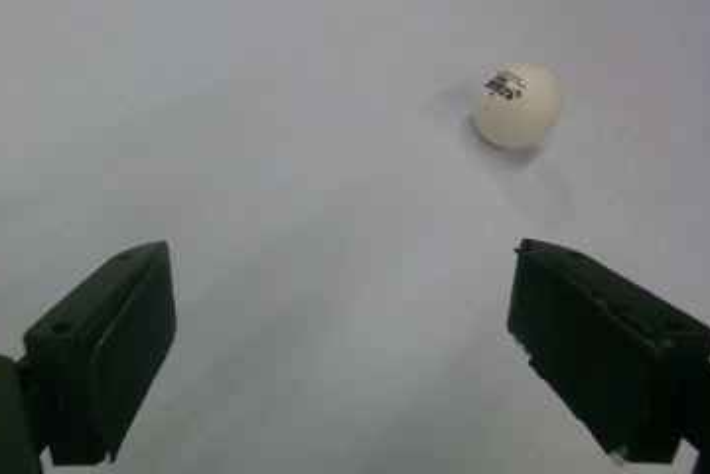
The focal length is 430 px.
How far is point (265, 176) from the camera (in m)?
0.196
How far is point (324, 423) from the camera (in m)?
0.154
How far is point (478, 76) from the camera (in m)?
0.246
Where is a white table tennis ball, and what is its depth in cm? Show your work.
Pixel: (519, 107)
Opposite edges: (485, 88), (554, 123)
Size in pixels = √((554 - 485)² + (123 - 88)²) = 77 px
Real size ≈ 3.5 cm
Depth = focal length · real size / size in pixels = 430 · 3.5 / 77 = 19.5 cm
